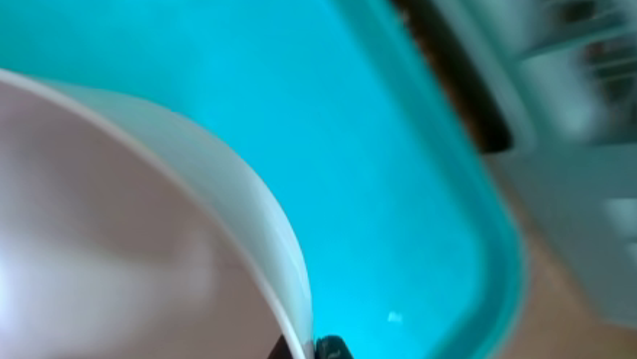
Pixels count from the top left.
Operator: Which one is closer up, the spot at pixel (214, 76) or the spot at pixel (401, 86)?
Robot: spot at pixel (214, 76)
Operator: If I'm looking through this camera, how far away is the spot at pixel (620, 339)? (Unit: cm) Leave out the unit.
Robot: 31.1
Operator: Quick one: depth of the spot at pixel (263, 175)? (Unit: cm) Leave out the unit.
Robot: 20.4
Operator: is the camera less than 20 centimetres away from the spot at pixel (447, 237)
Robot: no
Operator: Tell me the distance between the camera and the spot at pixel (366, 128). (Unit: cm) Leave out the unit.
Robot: 22.5
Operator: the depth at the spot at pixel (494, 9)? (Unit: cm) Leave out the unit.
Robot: 20.0
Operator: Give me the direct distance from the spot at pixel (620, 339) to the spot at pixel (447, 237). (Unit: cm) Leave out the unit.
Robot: 16.5
